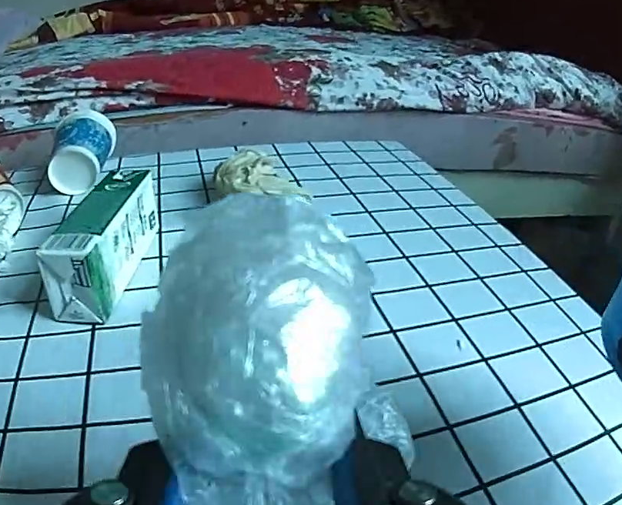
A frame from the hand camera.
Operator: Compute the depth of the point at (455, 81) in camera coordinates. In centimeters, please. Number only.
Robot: 69.1
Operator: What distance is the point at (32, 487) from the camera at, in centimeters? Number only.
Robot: 16.9
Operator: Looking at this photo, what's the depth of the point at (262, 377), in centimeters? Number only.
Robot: 8.9
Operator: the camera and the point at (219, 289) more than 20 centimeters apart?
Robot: nope
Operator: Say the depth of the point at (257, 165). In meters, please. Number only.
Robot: 0.402
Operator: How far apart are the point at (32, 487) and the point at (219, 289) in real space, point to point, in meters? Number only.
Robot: 0.165
